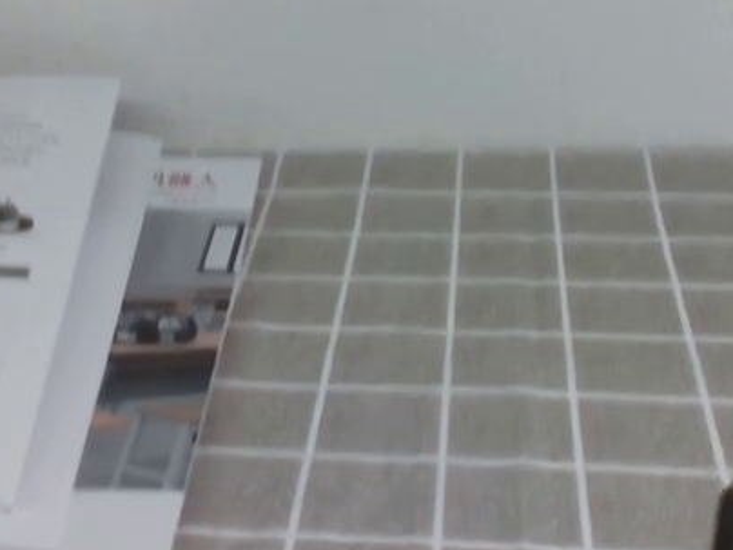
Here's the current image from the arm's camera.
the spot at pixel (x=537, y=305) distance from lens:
48.0 cm.
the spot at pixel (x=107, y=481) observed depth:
37.1 cm.
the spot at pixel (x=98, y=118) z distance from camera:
53.4 cm.
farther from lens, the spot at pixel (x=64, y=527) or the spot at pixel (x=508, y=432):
The spot at pixel (x=508, y=432).
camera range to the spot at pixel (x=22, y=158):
50.0 cm.
